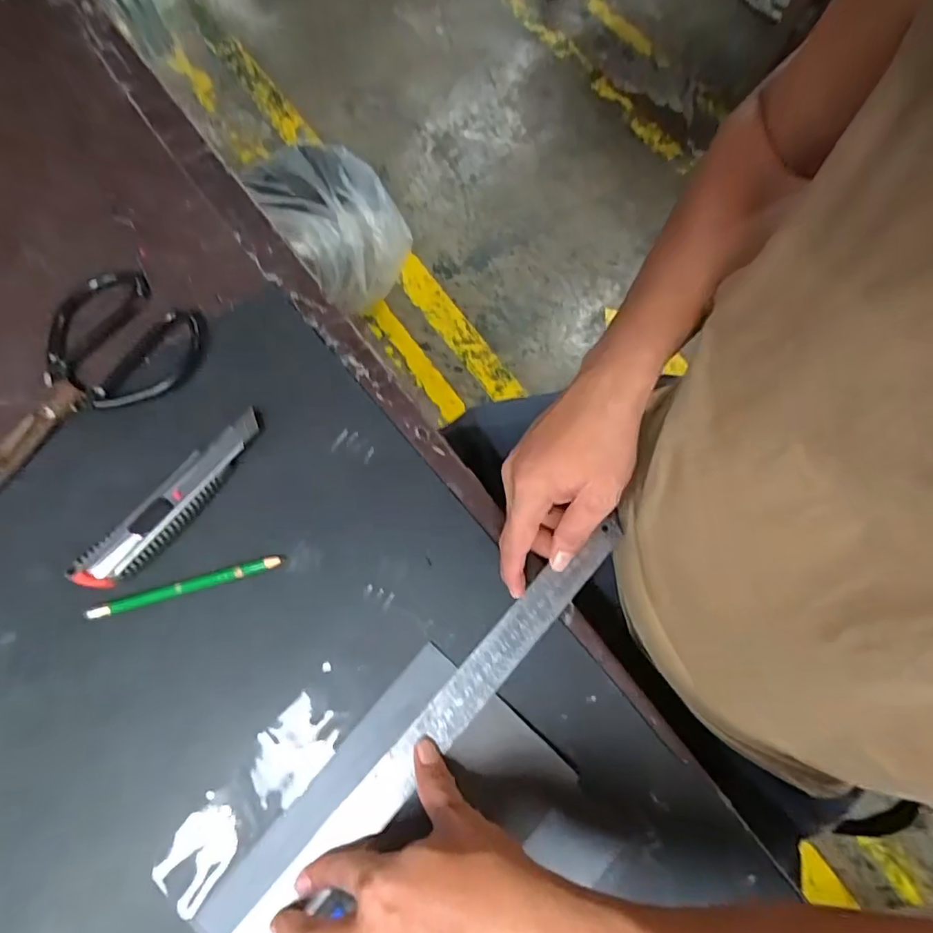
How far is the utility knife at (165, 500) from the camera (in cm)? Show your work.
Edges: (77, 585), (260, 416)
Physical span across the view ≈ 18.5 cm
Span in the image = √((260 - 77)² + (585 - 416)²) = 249 px
Focal length ≈ 540 px
Depth = focal length · physical span / span in the image = 540 · 18.5 / 249 = 40.1 cm
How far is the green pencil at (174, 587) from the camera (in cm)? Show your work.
Edges: (84, 616), (284, 559)
Physical span across the view ≈ 15.1 cm
Span in the image = √((284 - 84)² + (616 - 559)²) = 208 px
Depth = focal length · physical span / span in the image = 540 · 15.1 / 208 = 39.2 cm
